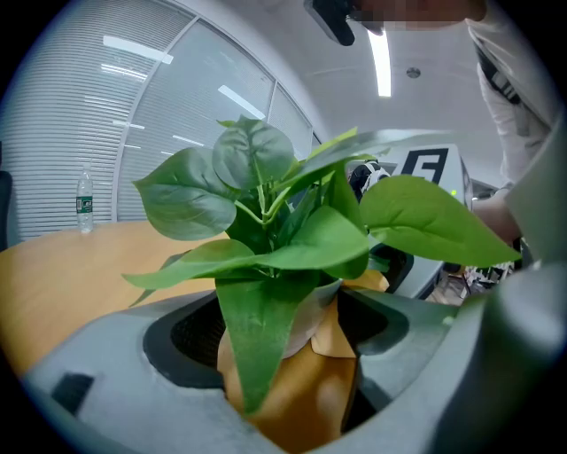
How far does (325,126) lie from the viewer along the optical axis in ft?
8.590

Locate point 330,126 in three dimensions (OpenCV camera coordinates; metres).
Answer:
(1.160, -2.508, 2.852)

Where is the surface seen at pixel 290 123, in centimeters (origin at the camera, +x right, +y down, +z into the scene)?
(8.0, -138.1, 156.8)

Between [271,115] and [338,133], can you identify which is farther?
[338,133]

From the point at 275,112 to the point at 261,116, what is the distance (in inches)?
11.73

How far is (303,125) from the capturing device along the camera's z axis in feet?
6.160

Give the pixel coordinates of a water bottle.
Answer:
(84, 202)

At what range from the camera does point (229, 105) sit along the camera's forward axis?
0.838 m

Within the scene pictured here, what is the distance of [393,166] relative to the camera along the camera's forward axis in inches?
90.88

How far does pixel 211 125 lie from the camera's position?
77.7 cm

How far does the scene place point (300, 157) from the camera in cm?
194.1

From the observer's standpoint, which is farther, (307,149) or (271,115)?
(307,149)

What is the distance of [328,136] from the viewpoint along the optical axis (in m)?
2.836

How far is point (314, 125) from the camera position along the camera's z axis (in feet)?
7.106

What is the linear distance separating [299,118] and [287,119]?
16.07 inches

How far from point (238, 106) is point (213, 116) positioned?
29.0 cm

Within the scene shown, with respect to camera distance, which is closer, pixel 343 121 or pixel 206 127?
pixel 206 127

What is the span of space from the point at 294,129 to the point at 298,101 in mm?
533
